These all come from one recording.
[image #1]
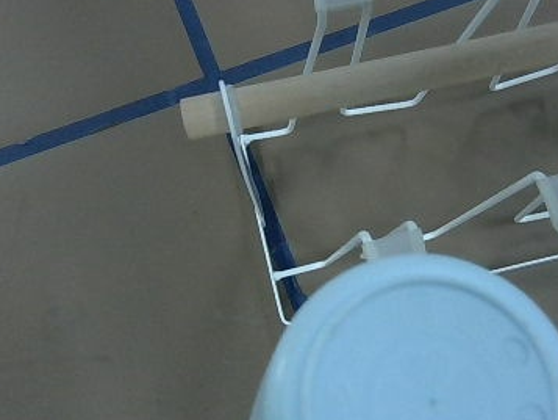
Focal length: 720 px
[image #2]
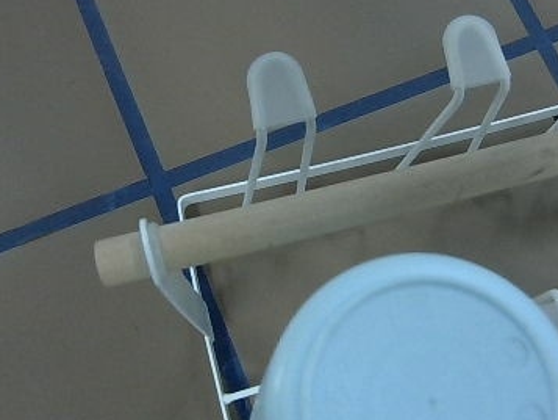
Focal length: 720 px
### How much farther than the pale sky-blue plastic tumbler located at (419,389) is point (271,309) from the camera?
Approximately 245 mm.

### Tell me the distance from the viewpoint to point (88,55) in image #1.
430 mm.

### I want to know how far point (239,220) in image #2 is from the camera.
Estimated at 212 mm.

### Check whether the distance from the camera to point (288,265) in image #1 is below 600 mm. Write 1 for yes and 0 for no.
1

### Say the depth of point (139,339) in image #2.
Maybe 374 mm.

